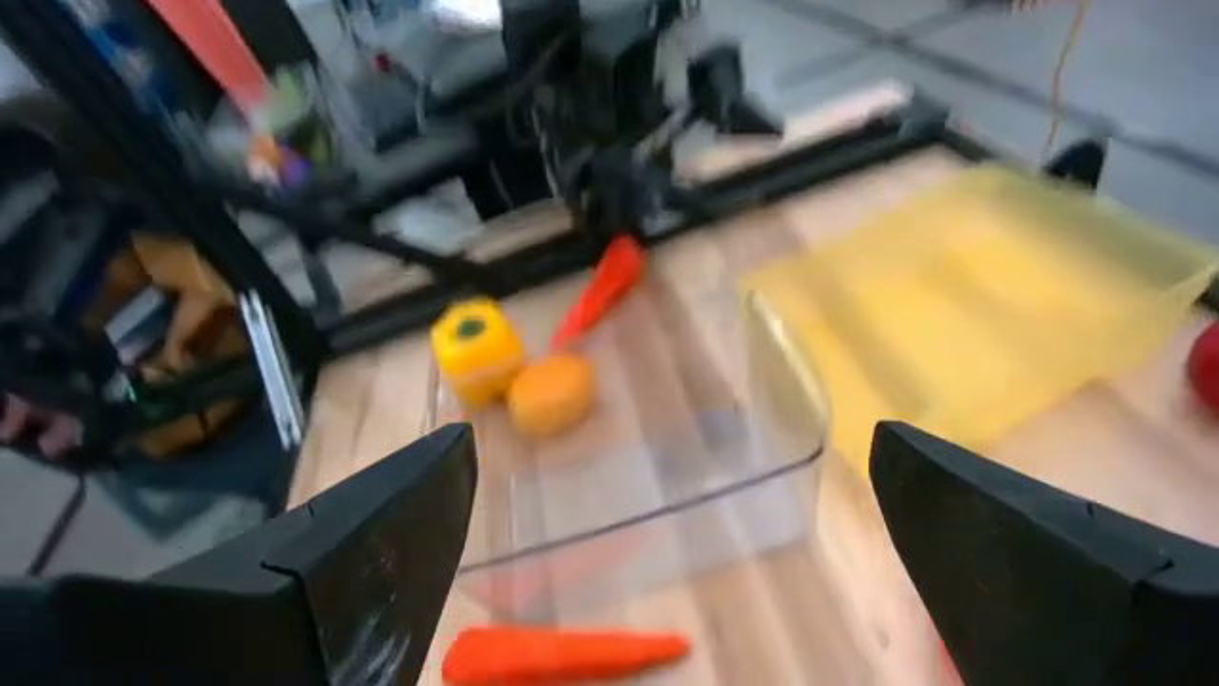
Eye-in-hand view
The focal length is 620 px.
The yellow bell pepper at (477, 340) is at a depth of 54.6 cm.
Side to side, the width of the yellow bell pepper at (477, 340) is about 7.5 cm.
